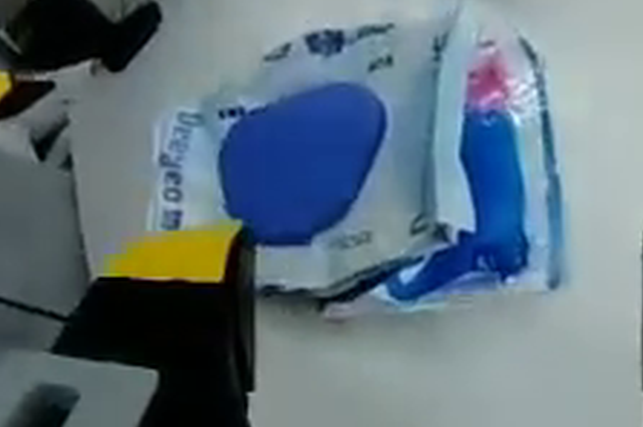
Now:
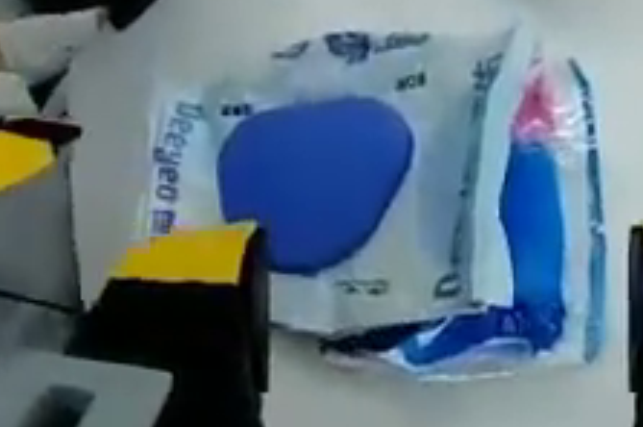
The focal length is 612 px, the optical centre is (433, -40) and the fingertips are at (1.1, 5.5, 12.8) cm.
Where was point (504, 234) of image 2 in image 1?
[465, 173]
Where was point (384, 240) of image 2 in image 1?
[367, 201]
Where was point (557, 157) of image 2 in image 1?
[514, 119]
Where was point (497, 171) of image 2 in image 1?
[455, 124]
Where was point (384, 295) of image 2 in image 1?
[370, 243]
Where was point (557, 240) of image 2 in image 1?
[518, 186]
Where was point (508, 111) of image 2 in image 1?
[461, 74]
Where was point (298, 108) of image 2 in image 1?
[284, 101]
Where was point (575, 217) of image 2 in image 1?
[532, 166]
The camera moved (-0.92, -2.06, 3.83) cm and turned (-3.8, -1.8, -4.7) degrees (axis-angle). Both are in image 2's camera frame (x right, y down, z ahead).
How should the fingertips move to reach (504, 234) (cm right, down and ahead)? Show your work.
Match in image 1: (465, 173)
Lens distortion: too large to triangulate
Depth by eye ≈ 16.9 cm
Right of the camera ≈ 2.1 cm
Down from the camera ≈ 8.2 cm
From the fingertips = (right, down, depth) − fingertips = (2.1, 8.2, 16.9) − (1.1, 5.5, 12.8) = (1.0, 2.7, 4.1) cm
Between the fingers? no
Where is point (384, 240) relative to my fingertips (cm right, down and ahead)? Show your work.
Match in image 1: (367, 201)
Lens distortion: too large to triangulate
Depth by eye ≈ 19.6 cm
Right of the camera ≈ -1.7 cm
Down from the camera ≈ 9.8 cm
From the fingertips = (right, down, depth) − fingertips = (-1.7, 9.8, 19.6) − (1.1, 5.5, 12.8) = (-2.8, 4.3, 6.8) cm
Between the fingers? no
